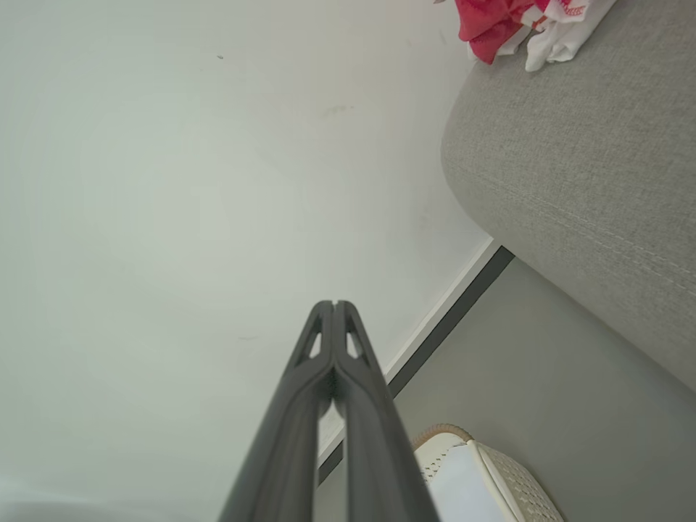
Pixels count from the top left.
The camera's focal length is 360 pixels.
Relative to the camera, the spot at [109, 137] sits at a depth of 493 mm.
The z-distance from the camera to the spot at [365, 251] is 630 mm.
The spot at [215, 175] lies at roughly 539 mm from the camera.
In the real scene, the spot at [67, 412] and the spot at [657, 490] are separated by 970 mm, point to point.
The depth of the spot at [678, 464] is 356 mm.
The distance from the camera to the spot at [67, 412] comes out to 665 mm.
